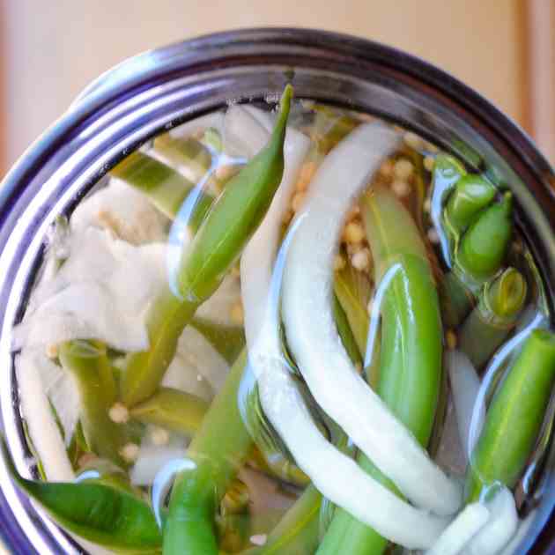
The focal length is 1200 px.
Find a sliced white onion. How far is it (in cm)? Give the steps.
Location: (290, 401)
Endpoints: (286, 140), (399, 542)
Size in the image = sqrt((399 - 286)^2 + (542 - 140)^2) = 418 px
Actual size ≈ 5.8 cm
Depth = focal length * actual size / size in the image = 1200 * 5.8 / 418 = 16.7 cm
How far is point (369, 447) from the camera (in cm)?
16.2
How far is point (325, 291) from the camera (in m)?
0.166
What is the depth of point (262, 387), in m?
0.166
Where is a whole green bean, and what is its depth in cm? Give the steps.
Location: (209, 260)
Endpoints: (127, 403), (291, 88)
Size in the image = sqrt((291 - 127)^2 + (403 - 88)^2) = 355 px
Actual size ≈ 4.8 cm
Depth = focal length * actual size / size in the image = 1200 * 4.8 / 355 = 16.2 cm
